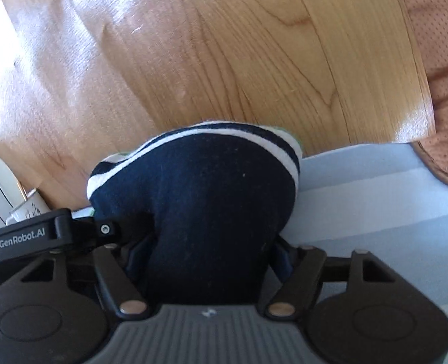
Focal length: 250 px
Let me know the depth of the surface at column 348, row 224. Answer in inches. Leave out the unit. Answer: 4.6
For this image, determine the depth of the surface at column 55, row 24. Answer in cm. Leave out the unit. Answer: 19.5
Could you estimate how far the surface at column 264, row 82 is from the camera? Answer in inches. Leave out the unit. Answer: 7.8
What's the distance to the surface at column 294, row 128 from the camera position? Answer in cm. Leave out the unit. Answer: 21.5
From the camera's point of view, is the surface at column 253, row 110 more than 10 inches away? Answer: No
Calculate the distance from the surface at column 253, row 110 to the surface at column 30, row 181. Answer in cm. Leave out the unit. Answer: 44.2
